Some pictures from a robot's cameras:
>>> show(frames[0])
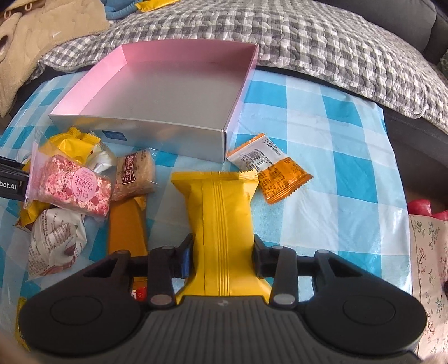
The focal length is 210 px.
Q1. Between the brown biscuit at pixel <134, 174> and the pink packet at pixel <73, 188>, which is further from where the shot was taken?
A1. brown biscuit

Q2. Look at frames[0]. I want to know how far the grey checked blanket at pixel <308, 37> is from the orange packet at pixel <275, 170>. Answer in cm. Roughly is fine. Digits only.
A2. 26

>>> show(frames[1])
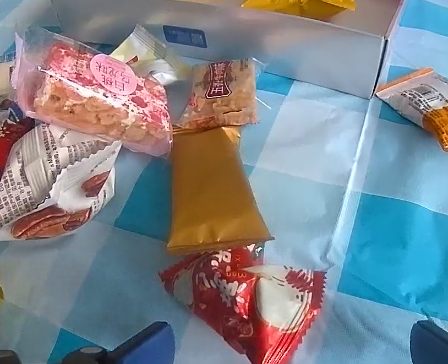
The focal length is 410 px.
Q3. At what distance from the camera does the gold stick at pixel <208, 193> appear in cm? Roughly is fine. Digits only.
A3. 18

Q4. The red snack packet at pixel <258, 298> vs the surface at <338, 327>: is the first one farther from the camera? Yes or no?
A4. no

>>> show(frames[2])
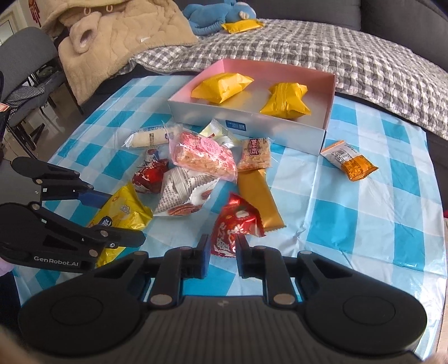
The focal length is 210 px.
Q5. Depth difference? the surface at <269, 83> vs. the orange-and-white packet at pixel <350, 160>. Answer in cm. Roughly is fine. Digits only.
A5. 16

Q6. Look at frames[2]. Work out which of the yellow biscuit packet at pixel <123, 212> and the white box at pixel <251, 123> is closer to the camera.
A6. yellow biscuit packet

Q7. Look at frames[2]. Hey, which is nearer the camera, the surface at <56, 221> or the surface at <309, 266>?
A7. surface at <309, 266>

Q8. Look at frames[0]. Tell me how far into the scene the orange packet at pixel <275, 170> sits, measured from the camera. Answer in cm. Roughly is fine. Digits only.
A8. 18

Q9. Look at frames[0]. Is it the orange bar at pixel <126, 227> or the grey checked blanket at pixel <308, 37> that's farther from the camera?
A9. grey checked blanket

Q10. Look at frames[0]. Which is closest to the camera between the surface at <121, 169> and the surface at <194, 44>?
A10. surface at <121, 169>

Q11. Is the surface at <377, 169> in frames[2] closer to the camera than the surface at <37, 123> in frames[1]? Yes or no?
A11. no

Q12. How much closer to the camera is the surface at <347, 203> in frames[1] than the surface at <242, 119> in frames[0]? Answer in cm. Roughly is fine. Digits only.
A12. 4

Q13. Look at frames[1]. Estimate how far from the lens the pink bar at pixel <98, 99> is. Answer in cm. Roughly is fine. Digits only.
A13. 18

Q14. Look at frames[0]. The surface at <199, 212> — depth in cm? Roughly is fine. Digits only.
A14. 13

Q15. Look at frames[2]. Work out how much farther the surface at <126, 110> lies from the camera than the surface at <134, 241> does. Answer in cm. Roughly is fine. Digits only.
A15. 26

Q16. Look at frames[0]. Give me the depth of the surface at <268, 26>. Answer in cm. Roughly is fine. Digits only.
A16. 26

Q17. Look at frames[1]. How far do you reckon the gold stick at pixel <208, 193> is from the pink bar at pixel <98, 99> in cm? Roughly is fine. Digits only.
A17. 7

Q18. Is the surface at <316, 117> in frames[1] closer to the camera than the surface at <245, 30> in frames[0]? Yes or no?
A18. yes

